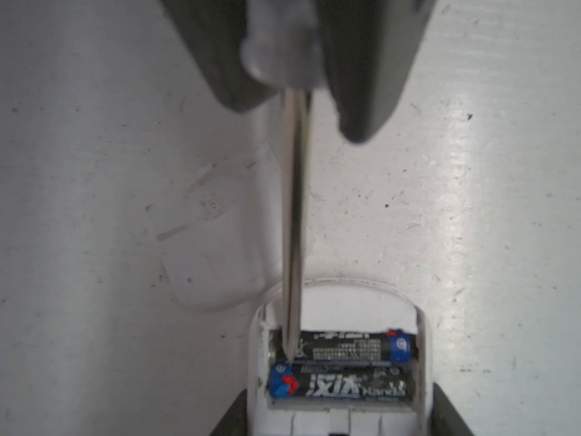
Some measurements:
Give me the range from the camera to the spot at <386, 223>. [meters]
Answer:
It's roughly 0.09 meters from the lens.
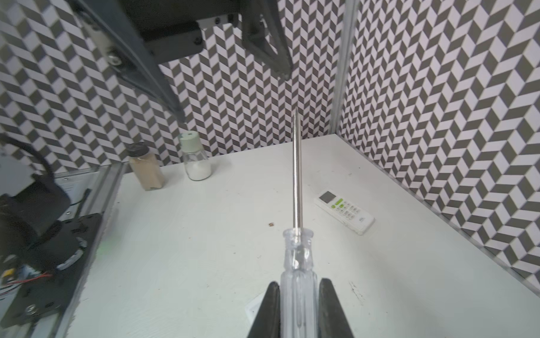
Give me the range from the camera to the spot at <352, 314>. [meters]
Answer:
It's roughly 0.28 meters from the lens.
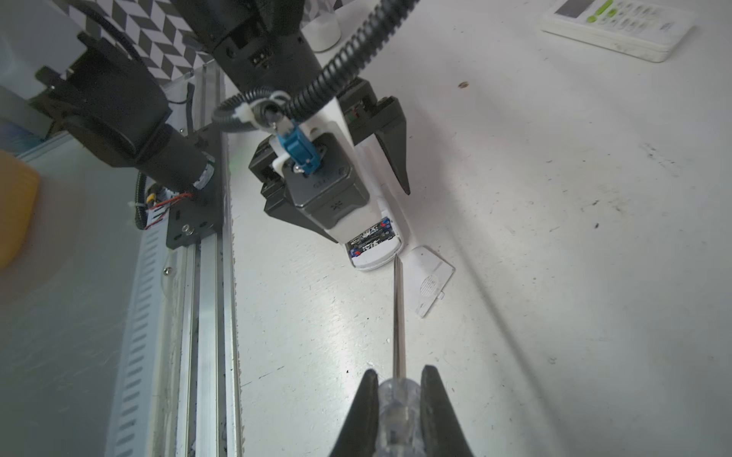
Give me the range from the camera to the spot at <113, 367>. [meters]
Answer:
It's roughly 0.27 meters from the lens.
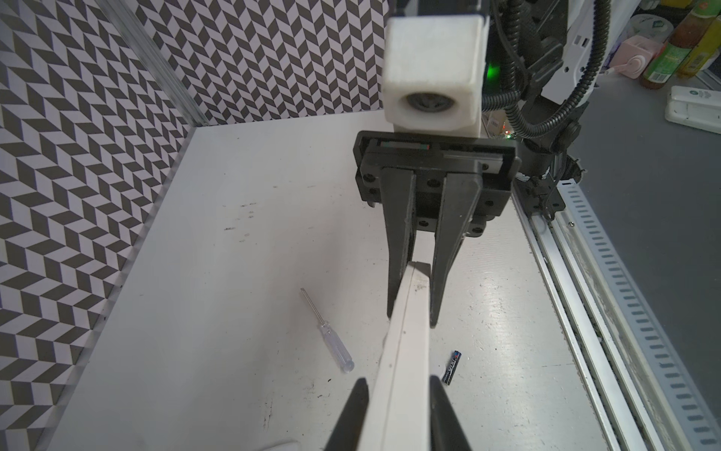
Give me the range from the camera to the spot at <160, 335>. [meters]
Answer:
It's roughly 0.38 meters from the lens.
